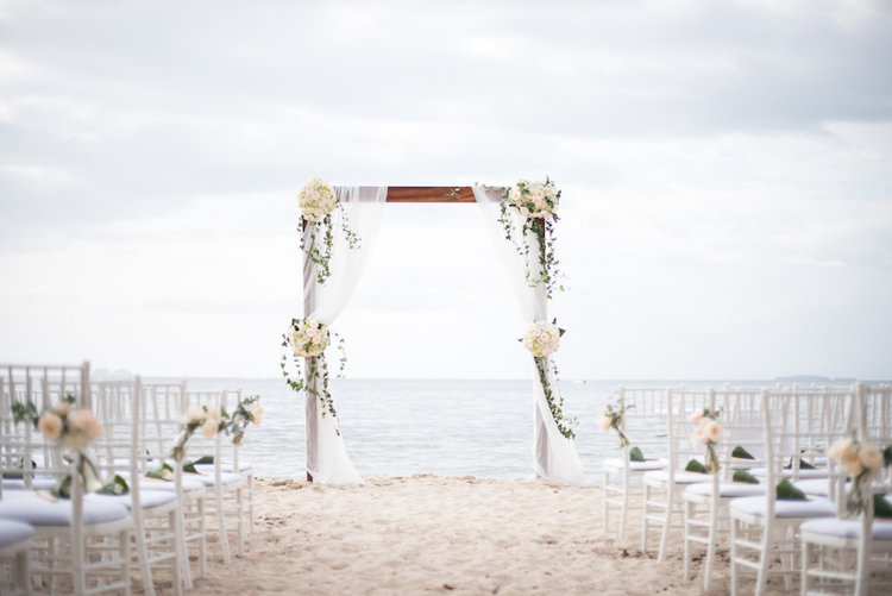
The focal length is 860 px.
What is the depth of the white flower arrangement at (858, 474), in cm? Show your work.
Edges: (852, 435), (852, 516)
Actual span: about 30.0 cm
Span in pixels = 516 - 435 = 81 px
Depth = focal length * actual span / span in pixels = 860 * 30.0 / 81 = 318.5 cm
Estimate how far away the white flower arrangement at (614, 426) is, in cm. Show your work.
Edges: (618, 401), (620, 447)
Actual span: about 28.7 cm
Span in pixels = sqrt((620 - 618)^2 + (447 - 401)^2) = 46 px
Depth = focal length * actual span / span in pixels = 860 * 28.7 / 46 = 536.6 cm
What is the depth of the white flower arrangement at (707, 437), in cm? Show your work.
Edges: (705, 408), (711, 473)
Actual span: about 31.3 cm
Span in pixels = sqrt((711 - 705)^2 + (473 - 408)^2) = 65 px
Depth = focal length * actual span / span in pixels = 860 * 31.3 / 65 = 414.1 cm
